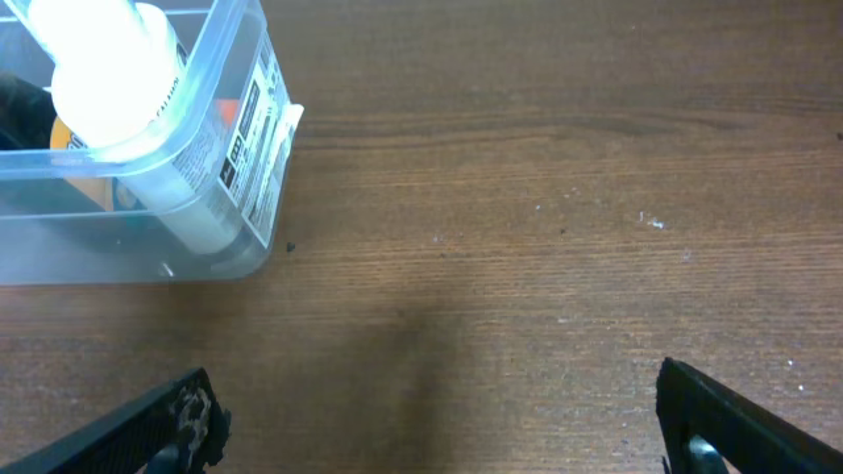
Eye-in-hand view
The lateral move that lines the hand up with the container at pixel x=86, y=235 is five inches left.
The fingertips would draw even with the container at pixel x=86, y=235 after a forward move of three inches.
